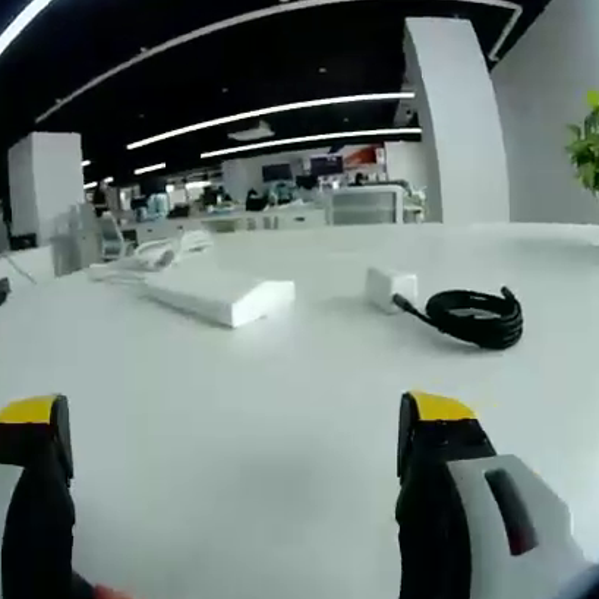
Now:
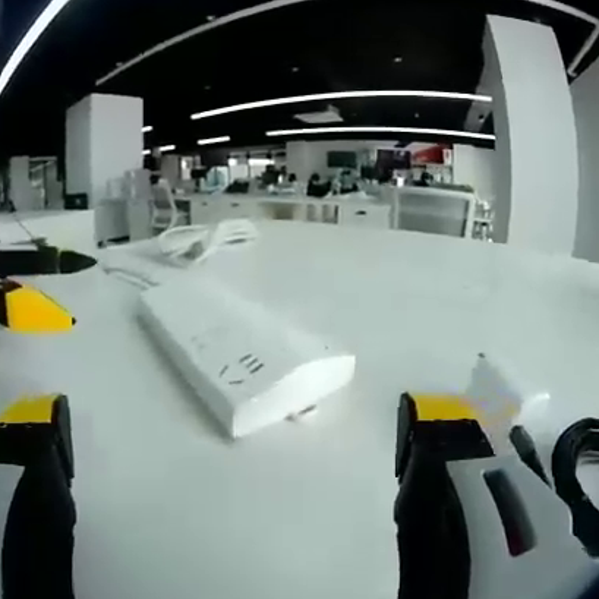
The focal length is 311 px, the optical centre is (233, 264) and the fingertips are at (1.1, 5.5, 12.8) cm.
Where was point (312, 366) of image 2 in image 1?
[269, 285]
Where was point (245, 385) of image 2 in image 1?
[232, 296]
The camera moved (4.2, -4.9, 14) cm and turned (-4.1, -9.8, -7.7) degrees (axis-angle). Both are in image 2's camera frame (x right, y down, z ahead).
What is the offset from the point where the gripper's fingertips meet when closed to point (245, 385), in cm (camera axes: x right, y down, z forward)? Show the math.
Same point in image 1: (232, 296)
Lens distortion: small
With the camera's turn undone = (232, 296) rotated by (4.1, 9.8, 7.7) degrees = (283, 277)
Shift in y = 277 − 385 = -108 px
Pixels from centre = 277 − 264 = 13 px
Depth = (focal length × move down − pixels from centre × move ahead) ÷ shift = (311 × (-4.9) − 13 × 14) ÷ (-108) = (-1523.9 − 182) ÷ (-108) = -1705.9 ÷ (-108) = 15.8 cm
Right of the camera ≈ 0.6 cm
Down from the camera ≈ 6.5 cm
Offset = (right, down, depth) − fingertips = (0.6, 6.5, 15.8) − (1.1, 5.5, 12.8) = (-0.5, 1.0, 3.0) cm
If I closed now, would that point be between the fingertips? no
